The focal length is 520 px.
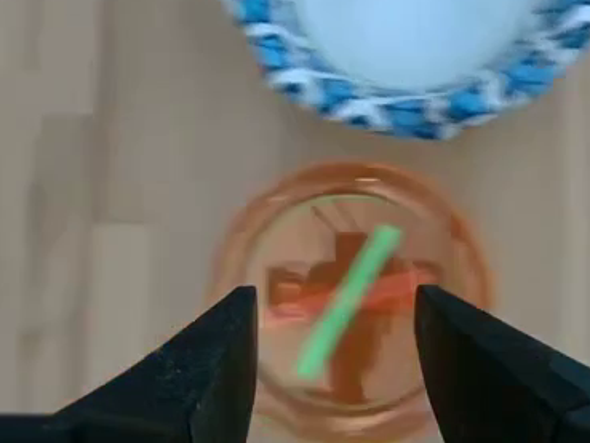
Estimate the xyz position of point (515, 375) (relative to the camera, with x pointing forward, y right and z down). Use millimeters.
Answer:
(69, 29, 20)

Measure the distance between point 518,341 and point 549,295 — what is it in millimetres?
277

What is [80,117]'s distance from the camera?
0.370 m

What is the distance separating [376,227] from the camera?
0.294 metres

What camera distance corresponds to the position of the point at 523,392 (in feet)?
0.221

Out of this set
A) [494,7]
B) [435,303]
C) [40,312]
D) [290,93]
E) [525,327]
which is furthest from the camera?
[40,312]

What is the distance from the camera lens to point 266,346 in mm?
291

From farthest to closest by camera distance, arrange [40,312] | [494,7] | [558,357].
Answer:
[40,312] > [494,7] > [558,357]

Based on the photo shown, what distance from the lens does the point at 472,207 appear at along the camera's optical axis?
1.096 feet

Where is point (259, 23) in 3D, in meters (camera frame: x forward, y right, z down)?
(0.245, -0.017, -0.094)

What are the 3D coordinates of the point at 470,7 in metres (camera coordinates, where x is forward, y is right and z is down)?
(0.278, 0.095, -0.116)

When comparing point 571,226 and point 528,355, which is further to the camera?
point 571,226

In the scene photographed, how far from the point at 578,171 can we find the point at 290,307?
0.662 ft

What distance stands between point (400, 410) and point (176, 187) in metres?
0.203

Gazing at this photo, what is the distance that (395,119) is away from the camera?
0.236 metres

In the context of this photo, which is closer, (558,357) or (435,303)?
(558,357)

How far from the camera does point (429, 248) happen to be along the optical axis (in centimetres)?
28.8

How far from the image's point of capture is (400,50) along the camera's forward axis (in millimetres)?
278

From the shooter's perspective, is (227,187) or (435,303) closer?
(435,303)

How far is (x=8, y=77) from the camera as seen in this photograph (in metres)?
0.378

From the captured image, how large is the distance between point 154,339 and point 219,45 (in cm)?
20.8

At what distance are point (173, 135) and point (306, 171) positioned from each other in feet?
0.393

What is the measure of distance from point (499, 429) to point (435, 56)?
237 millimetres
